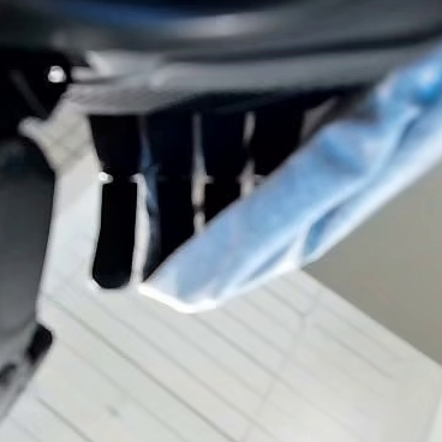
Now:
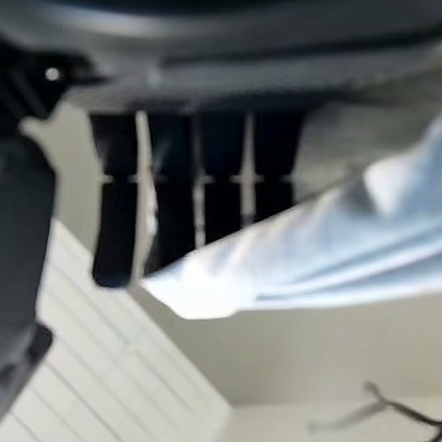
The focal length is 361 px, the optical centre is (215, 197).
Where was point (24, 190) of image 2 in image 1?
on the gripper
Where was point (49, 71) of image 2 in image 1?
on the gripper
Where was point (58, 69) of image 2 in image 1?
on the gripper
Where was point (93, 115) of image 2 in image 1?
on the gripper
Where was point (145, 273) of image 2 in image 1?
on the gripper
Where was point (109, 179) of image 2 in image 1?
on the gripper
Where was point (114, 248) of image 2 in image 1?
on the gripper
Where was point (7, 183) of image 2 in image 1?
on the gripper
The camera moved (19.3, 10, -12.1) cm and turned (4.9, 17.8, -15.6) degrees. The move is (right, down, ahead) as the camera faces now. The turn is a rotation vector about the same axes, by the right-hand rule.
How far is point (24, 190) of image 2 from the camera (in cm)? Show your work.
Same point in image 1: it moves with the camera, so can't triangulate
Depth by eye ≈ 6.4 cm
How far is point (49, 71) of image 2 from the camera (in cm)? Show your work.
Same point in image 1: it moves with the camera, so can't triangulate
Depth by eye ≈ 6.0 cm
